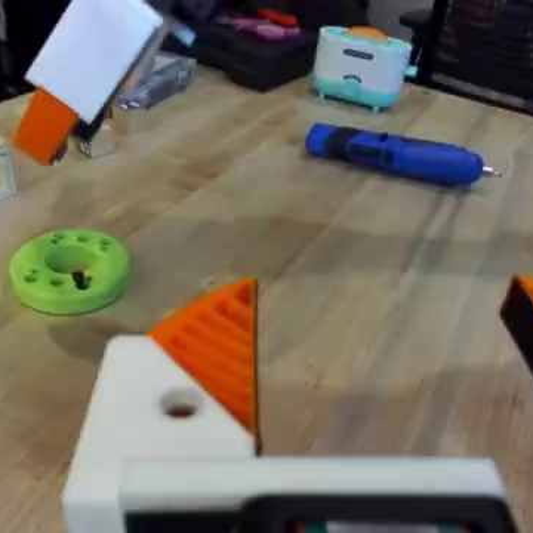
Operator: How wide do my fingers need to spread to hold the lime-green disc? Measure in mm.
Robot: roughly 86 millimeters
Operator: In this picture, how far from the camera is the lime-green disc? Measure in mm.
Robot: roughly 431 millimeters
